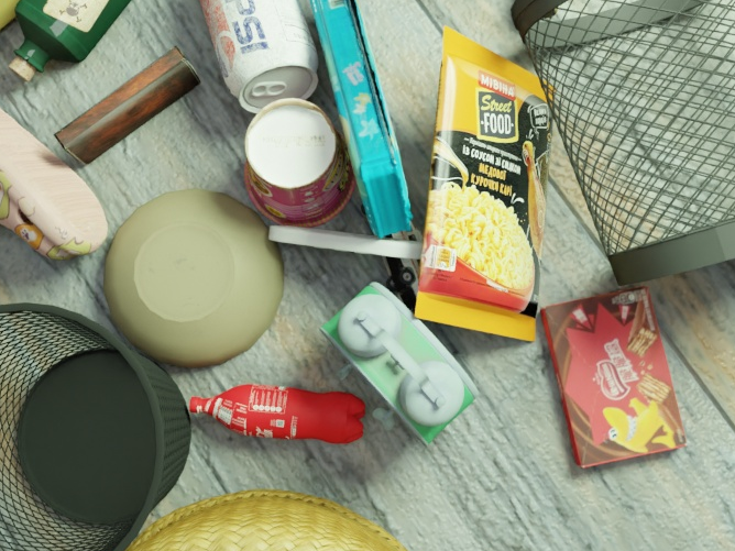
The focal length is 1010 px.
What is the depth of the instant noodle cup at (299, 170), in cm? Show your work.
Opposite edges: (299, 99), (299, 226)
Physical span ≈ 10.3 cm
Span in pixels = 226 - 99 = 127 px
Depth = focal length · physical span / span in pixels = 1010 · 10.3 / 127 = 81.9 cm
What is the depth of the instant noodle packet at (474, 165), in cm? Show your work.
Opposite edges: (502, 56), (474, 330)
Physical span ≈ 21.8 cm
Span in pixels = √((502 - 474)² + (330 - 56)²) = 275 px
Depth = focal length · physical span / span in pixels = 1010 · 21.8 / 275 = 80.1 cm
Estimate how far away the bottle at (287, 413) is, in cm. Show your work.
Opposite edges: (189, 405), (362, 420)
Physical span ≈ 14.1 cm
Span in pixels = √((362 - 189)² + (420 - 405)²) = 174 px
Depth = focal length · physical span / span in pixels = 1010 · 14.1 / 174 = 81.8 cm
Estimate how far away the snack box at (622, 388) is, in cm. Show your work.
Opposite edges: (593, 296), (633, 458)
Physical span ≈ 13.6 cm
Span in pixels = √((633 - 593)² + (458 - 296)²) = 167 px
Depth = focal length · physical span / span in pixels = 1010 · 13.6 / 167 = 82.3 cm
